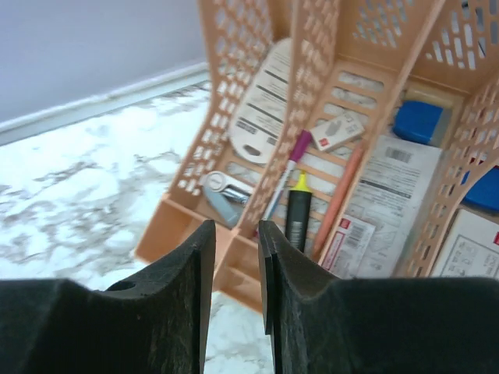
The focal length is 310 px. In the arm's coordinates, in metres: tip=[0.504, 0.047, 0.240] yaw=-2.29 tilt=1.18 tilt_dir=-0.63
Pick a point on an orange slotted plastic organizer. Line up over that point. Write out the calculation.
Orange slotted plastic organizer: pixel (432, 46)
Where the gripper would land: (281, 256)
Offset right in the image ≈ 0.168 m
Offset up in the image ≈ 0.198 m
Image right, in the arm's axes = (cos(yaw), sin(yaw)) = (cos(-2.29), sin(-2.29)) = (-0.659, -0.752)
Image up, in the arm's axes = (-sin(yaw), cos(yaw)) = (0.752, -0.659)
Move = offset right * image right + offset up * image up = 0.168 * (-0.659, -0.752) + 0.198 * (0.752, -0.659) = (0.038, -0.257) m
Goal = tip + move = (0.504, 0.047) + (0.038, -0.257) = (0.542, -0.210) m
Length of the move = sqrt(0.038^2 + (-0.257)^2) = 0.260 m
Lined up already (within 0.02 m)? 0.260 >= 0.02, so no
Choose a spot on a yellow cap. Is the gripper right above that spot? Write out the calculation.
Yellow cap: pixel (300, 186)
Where the gripper would land: (281, 256)
Offset right in the image ≈ 0.026 m
Offset up in the image ≈ 0.078 m
Image right, in the arm's axes = (cos(yaw), sin(yaw)) = (cos(-2.29), sin(-2.29)) = (-0.659, -0.752)
Image up, in the arm's axes = (-sin(yaw), cos(yaw)) = (0.752, -0.659)
Move = offset right * image right + offset up * image up = 0.026 * (-0.659, -0.752) + 0.078 * (0.752, -0.659) = (0.042, -0.071) m
Goal = tip + move = (0.504, 0.047) + (0.042, -0.071) = (0.546, -0.024) m
Length of the move = sqrt(0.042^2 + (-0.071)^2) = 0.082 m
Lined up (within 0.02 m)? 0.082 >= 0.02, so no
